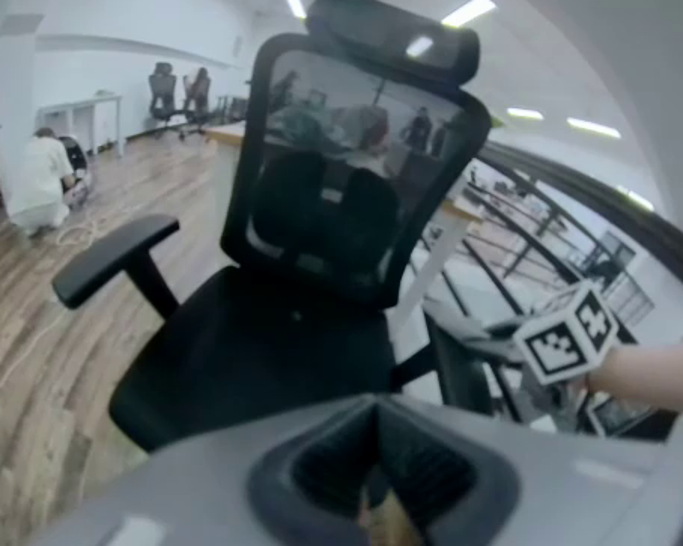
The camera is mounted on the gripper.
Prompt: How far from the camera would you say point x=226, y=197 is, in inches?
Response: Maybe 23.9 in.

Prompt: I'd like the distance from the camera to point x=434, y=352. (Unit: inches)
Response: 12.0 in, roughly.

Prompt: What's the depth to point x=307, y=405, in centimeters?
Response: Depth: 36.8 cm.

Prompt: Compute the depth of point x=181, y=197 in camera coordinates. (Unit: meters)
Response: Estimated at 1.655 m.

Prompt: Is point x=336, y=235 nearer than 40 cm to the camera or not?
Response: No.

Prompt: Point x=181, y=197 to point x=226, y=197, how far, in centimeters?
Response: I get 149.9 cm.

